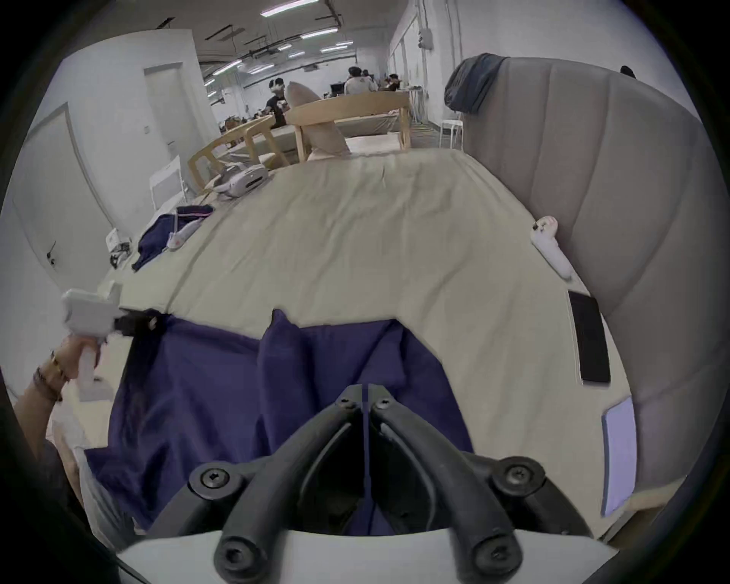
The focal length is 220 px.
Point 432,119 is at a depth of 2805 millimeters.
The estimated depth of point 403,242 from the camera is 353 millimeters.
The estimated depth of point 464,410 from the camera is 187 millimeters.
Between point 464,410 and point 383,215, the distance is 362 millimeters.
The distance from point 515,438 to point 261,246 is 511 millimeters.
